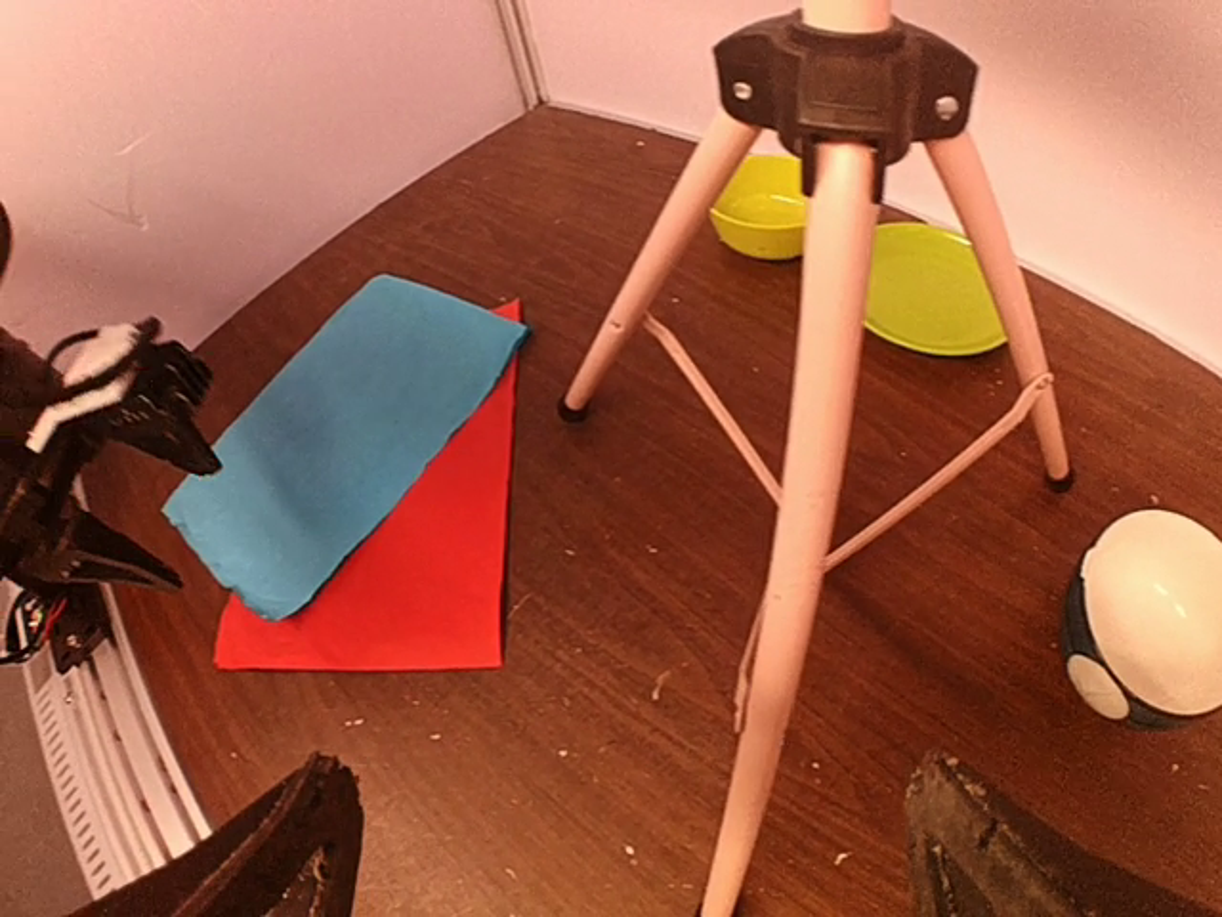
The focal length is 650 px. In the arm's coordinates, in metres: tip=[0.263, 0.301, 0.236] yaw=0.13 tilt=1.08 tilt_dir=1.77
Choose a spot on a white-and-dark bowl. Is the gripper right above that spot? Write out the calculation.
White-and-dark bowl: at (1146, 614)
Where the gripper would land: (702, 854)
Offset right in the picture ≈ 0.258 m
Offset up in the picture ≈ 0.077 m
Picture right, in the arm's axes = (cos(yaw), sin(yaw)) = (cos(0.13), sin(0.13)) = (0.992, 0.130)
Picture up, in the arm's axes = (-sin(yaw), cos(yaw)) = (-0.130, 0.992)
Move = offset right · picture right + offset up · picture up = 0.258 · (0.992, 0.130) + 0.077 · (-0.130, 0.992) = (0.246, 0.110) m
Goal = tip + move = (0.263, 0.301) + (0.246, 0.110) = (0.509, 0.411) m
Distance to move = √(0.246² + 0.110²) = 0.269 m
Lined up (within 0.02 m)? 0.269 ≥ 0.02, so no
